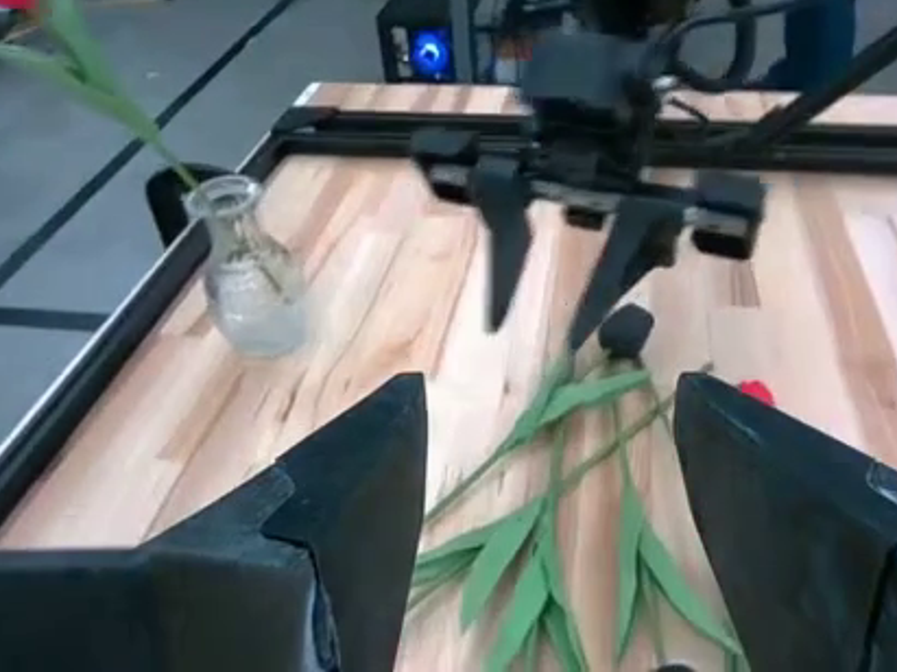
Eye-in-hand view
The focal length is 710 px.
Query: To crop this photo so the broad green leaf @ (496, 555) is cut out but the long leaf @ (686, 603) stays in, which side should be trimmed: left or right?
1: left
2: right
Result: 1
Query: For an arm entering from the left edge of the camera's view, which of the broad green leaf @ (496, 555) or the long leaf @ (686, 603) is first in line?
1: the broad green leaf
2: the long leaf
Result: 1
